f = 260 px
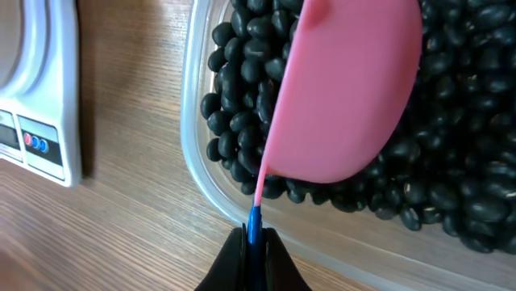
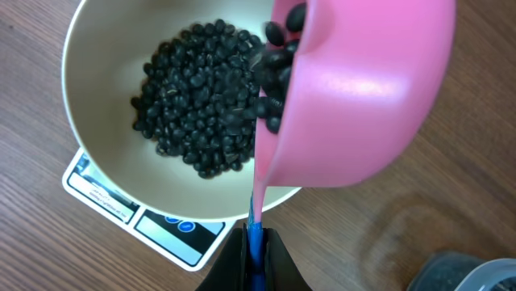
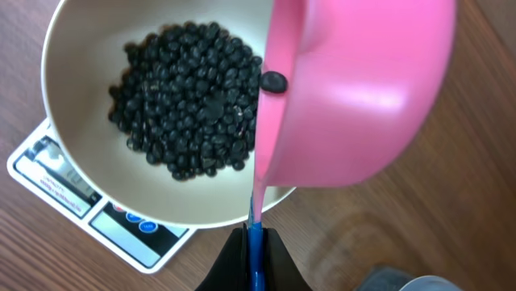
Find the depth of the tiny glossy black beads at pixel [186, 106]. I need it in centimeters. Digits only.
19.8
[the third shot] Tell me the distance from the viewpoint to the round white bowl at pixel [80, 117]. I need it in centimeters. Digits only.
15.8
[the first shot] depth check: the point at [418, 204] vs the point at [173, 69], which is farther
point at [173, 69]
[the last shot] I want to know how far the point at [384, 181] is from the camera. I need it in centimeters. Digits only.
30.3
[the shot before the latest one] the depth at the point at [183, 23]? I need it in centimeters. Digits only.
20.2
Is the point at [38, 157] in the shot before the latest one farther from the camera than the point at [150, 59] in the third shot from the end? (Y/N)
Y
